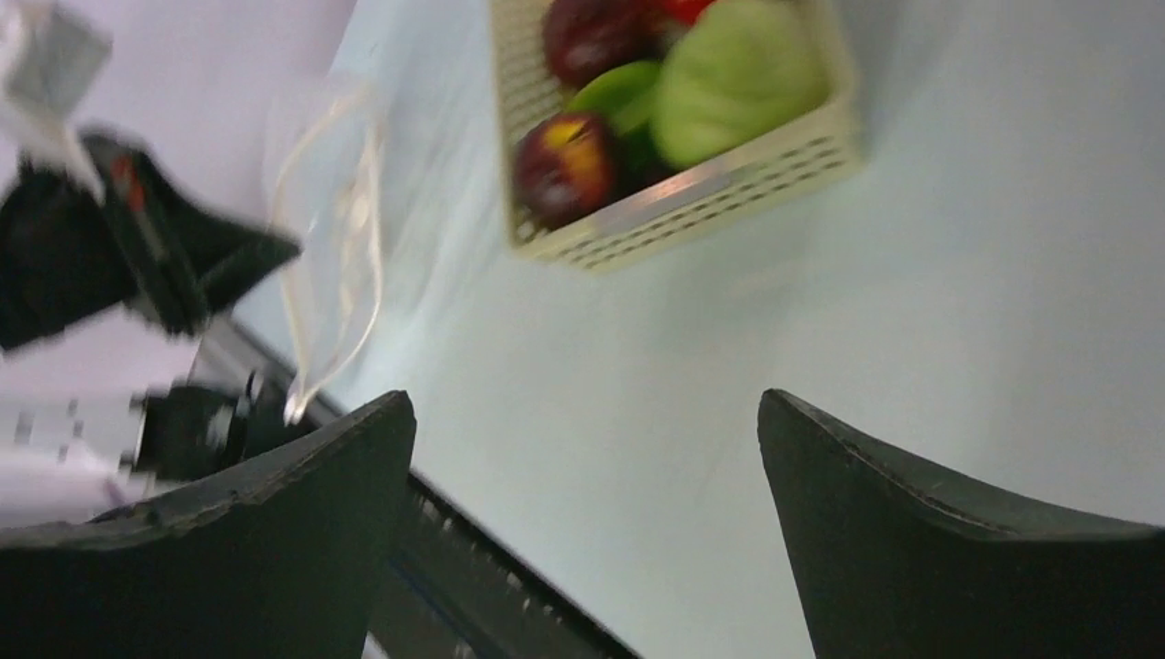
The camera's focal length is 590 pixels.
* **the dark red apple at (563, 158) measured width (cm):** 6.6
